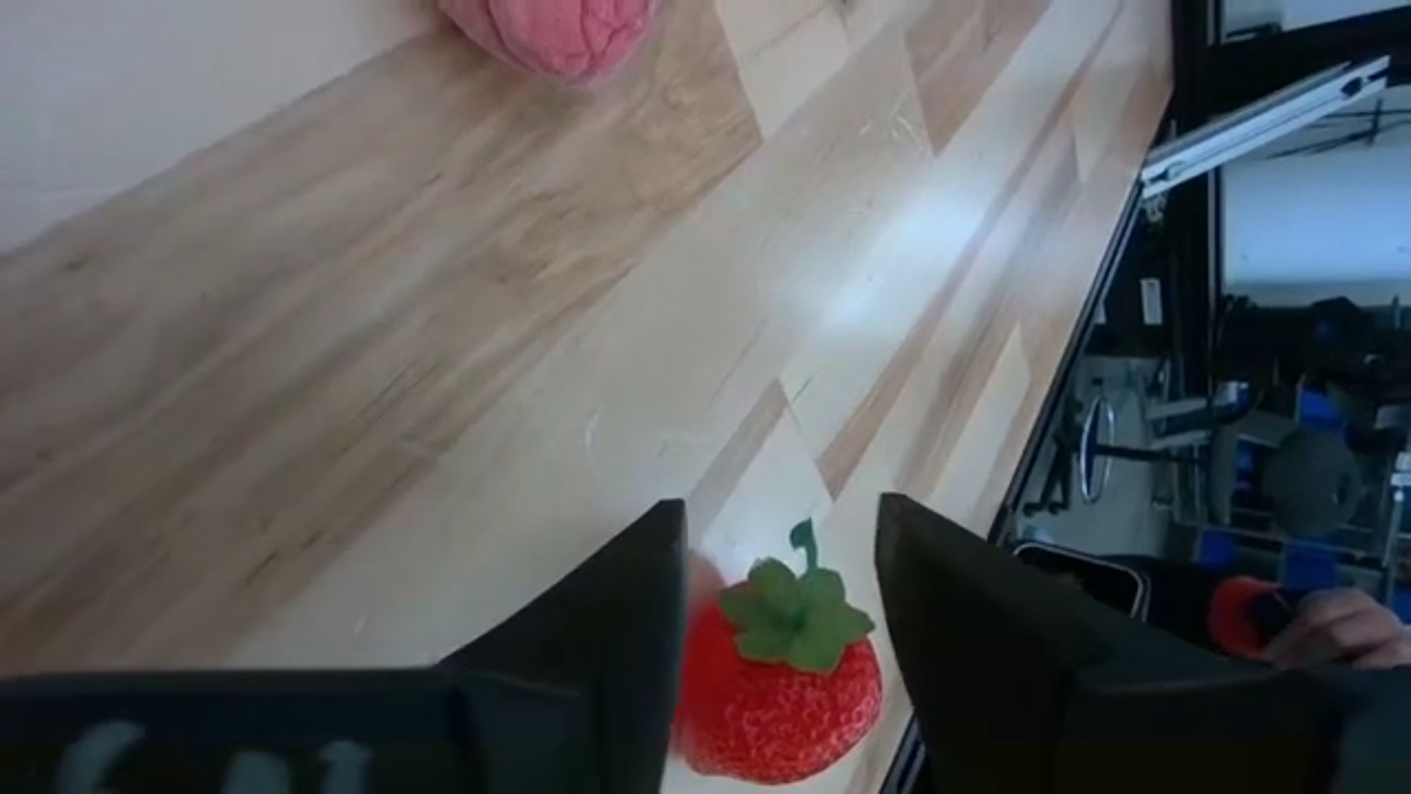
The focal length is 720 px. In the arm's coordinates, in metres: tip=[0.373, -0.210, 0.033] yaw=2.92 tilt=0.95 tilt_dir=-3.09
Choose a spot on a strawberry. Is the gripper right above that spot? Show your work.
Strawberry: at (774, 678)
Where the gripper would land: (618, 495)
Error right in the picture ≈ 0.010 m
Error up in the picture ≈ -0.032 m
Picture right, in the arm's axes = (cos(yaw), sin(yaw)) = (cos(2.92), sin(2.92)) = (-0.976, 0.220)
Picture up, in the arm's axes = (-sin(yaw), cos(yaw)) = (-0.220, -0.976)
Move = error right · picture right + error up · picture up = 0.010 · (-0.976, 0.220) + (-0.032) · (-0.220, -0.976) = (-0.003, 0.033) m
Goal = tip + move = (0.373, -0.210) + (-0.003, 0.033) = (0.370, -0.177) m
Distance to move = √((-0.003)² + 0.033²) = 0.033 m
Lined up (within 0.02 m)? 0.033 ≥ 0.02, so no
